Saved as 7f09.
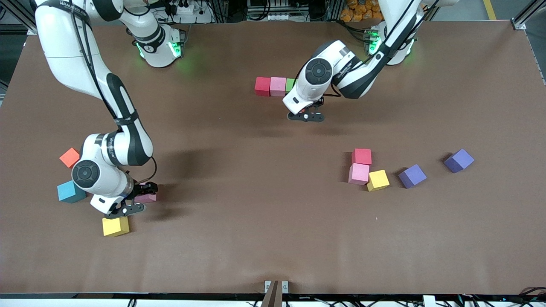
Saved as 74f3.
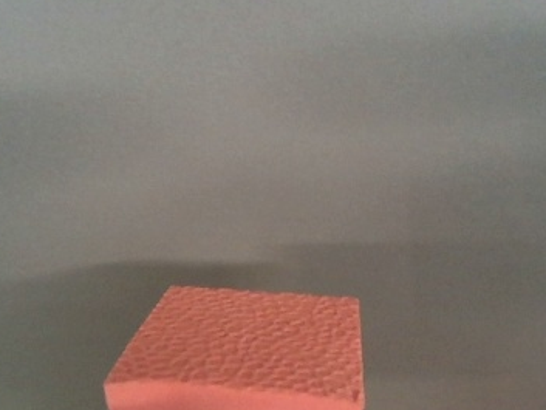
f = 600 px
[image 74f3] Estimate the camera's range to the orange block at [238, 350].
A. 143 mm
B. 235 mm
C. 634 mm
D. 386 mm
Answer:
A
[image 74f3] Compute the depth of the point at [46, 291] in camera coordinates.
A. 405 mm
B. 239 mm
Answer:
B
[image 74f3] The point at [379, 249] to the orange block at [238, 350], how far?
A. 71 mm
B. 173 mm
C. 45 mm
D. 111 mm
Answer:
D
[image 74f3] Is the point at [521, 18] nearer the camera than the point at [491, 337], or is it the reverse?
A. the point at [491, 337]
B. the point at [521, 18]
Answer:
B
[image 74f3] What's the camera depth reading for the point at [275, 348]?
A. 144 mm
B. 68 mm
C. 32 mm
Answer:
A
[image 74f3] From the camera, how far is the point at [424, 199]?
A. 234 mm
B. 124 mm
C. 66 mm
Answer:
A
